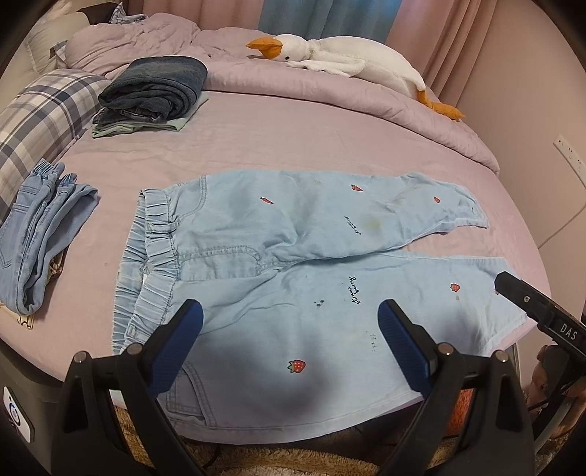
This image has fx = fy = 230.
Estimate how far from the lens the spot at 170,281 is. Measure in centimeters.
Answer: 19.1
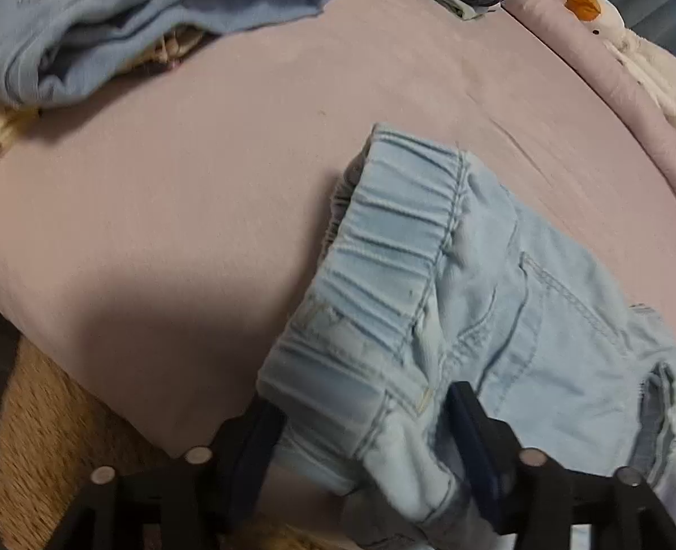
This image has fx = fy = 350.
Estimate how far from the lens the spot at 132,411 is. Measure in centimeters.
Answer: 10.2
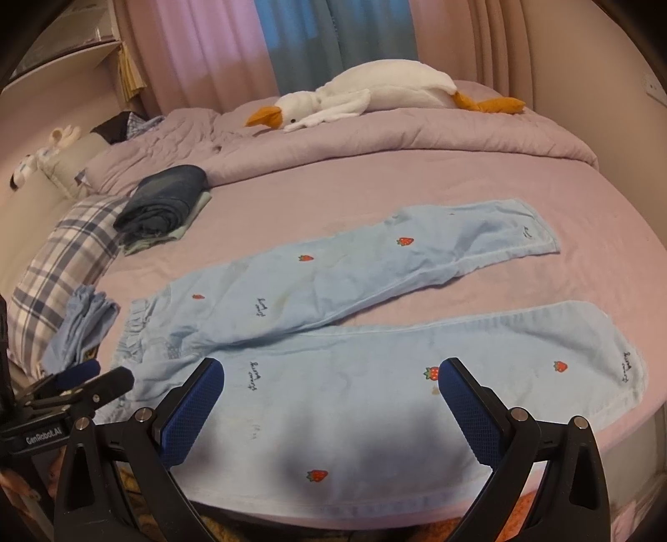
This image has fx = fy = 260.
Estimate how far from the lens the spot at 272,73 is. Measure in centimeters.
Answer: 100.5
